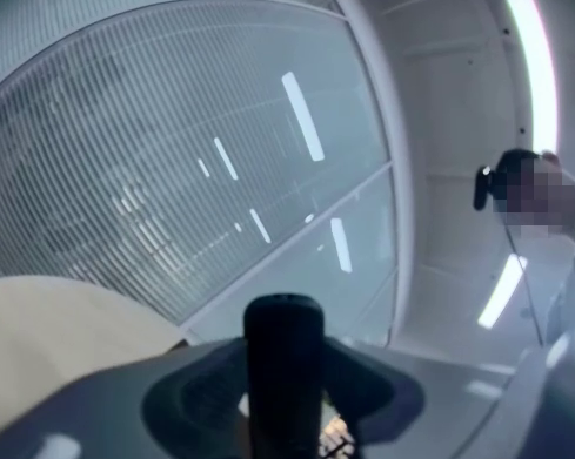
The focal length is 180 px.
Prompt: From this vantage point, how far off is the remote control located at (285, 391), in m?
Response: 0.079 m

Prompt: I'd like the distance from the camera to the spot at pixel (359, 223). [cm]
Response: 106.7 cm

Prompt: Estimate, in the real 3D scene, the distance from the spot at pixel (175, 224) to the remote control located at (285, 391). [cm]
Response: 55.7 cm

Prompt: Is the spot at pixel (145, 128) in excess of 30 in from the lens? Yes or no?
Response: No

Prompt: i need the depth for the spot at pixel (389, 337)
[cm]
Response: 233.3 cm

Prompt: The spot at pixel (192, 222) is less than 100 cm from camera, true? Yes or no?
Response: Yes

